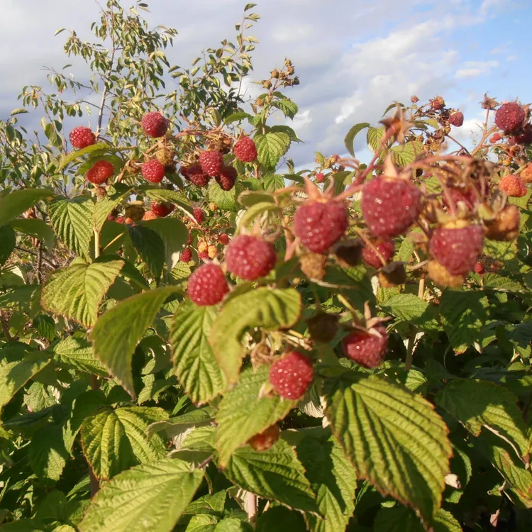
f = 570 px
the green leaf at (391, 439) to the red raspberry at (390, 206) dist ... 8 centimeters
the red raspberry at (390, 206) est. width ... 2 centimeters
